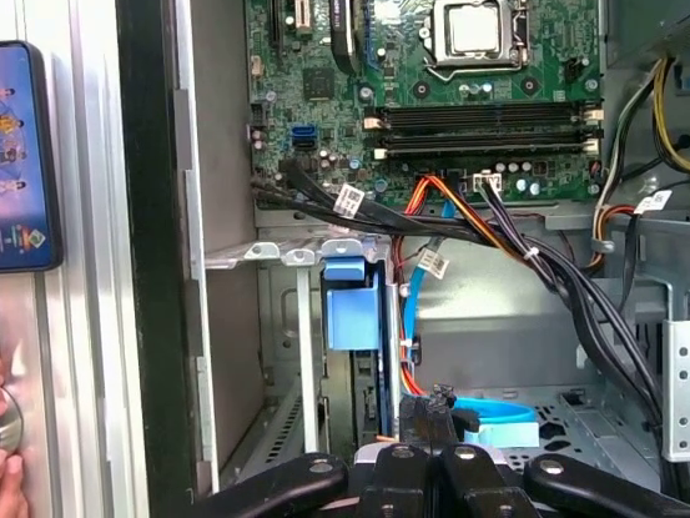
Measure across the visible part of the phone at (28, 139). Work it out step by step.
Actual span: about 16.3 cm
Endpoints: (28, 44), (28, 271)
Span in pixels = 271 - 44 = 227 px
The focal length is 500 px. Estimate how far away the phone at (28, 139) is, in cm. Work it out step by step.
Distance from the camera = focal length * actual span / span in pixels = 500 * 16.3 / 227 = 35.9 cm
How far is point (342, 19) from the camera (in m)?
0.272
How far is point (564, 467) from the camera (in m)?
0.109
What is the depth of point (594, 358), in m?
0.248
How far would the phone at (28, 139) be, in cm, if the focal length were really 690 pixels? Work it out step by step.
Distance from the camera = focal length * actual span / span in pixels = 690 * 16.3 / 227 = 49.5 cm
